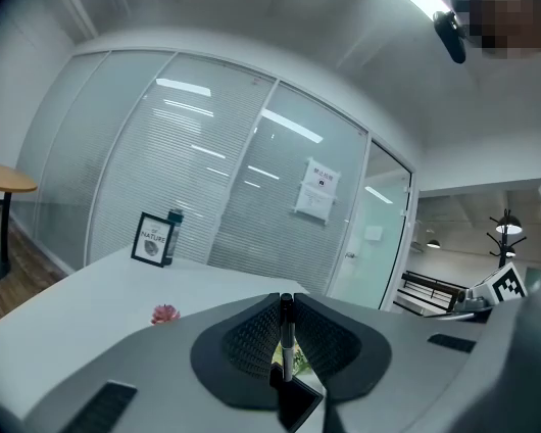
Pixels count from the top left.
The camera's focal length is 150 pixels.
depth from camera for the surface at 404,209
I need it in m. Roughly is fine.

Around 1.54 m.

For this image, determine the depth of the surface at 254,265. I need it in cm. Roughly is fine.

Looks like 116 cm.

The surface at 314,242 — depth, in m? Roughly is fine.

1.25 m.

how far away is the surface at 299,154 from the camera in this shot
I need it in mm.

1230 mm or so.

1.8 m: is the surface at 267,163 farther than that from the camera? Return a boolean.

False

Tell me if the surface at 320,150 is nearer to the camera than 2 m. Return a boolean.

True

